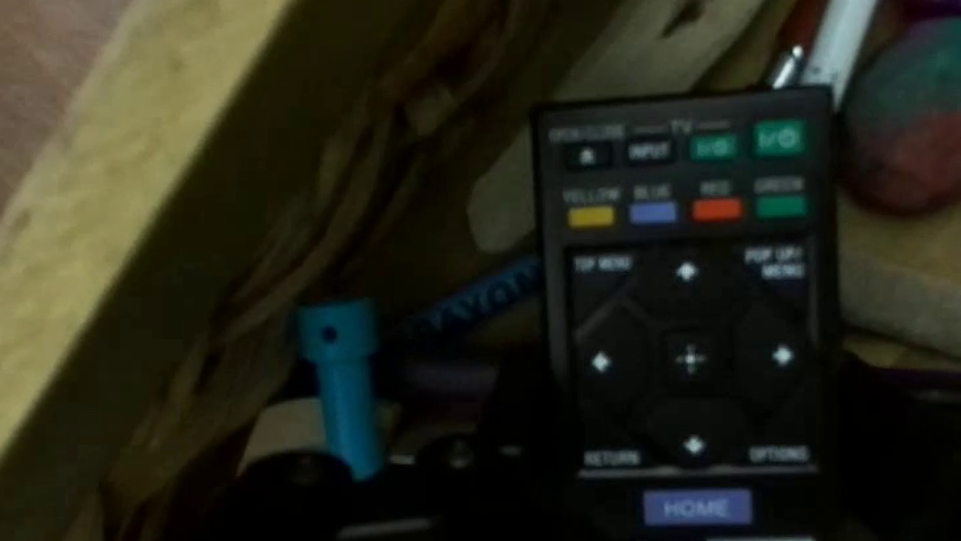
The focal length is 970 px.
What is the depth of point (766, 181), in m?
0.146
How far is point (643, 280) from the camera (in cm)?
15.0
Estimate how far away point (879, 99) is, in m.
0.176
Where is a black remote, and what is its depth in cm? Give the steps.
Location: (684, 181)
Edges: (550, 354), (840, 342)
Span in the image = √((840 − 550)² + (354 − 342)²) = 290 px
Physical span ≈ 4.5 cm
Distance from the camera = focal length × physical span / span in the image = 970 × 4.5 / 290 = 15.1 cm
